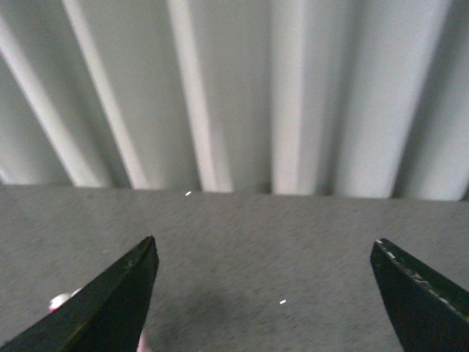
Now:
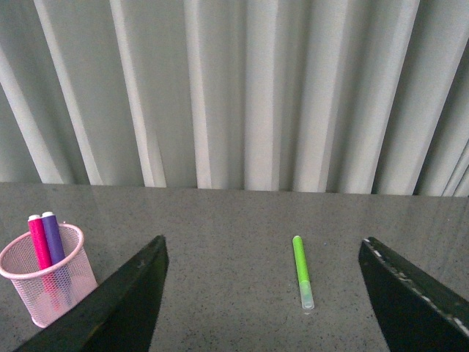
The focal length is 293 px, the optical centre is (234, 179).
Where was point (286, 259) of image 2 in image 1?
hidden
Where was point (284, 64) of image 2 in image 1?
out of view
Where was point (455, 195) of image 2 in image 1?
out of view
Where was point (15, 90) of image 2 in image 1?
[22, 72]
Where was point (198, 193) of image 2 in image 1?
[280, 202]
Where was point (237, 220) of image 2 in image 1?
[350, 251]
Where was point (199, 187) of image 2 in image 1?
[278, 191]
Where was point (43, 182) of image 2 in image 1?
[76, 185]
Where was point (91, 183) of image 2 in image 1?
[135, 186]
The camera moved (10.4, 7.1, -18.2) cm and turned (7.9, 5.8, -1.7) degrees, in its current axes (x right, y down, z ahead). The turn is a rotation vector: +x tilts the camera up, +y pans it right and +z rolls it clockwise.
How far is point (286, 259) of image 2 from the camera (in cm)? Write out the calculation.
Same point in image 1: hidden, so can't triangulate
Estimated depth ≈ 46.0 cm
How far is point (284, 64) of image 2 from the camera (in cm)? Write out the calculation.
Same point in image 1: out of view, so can't triangulate
Estimated depth ≈ 52.7 cm
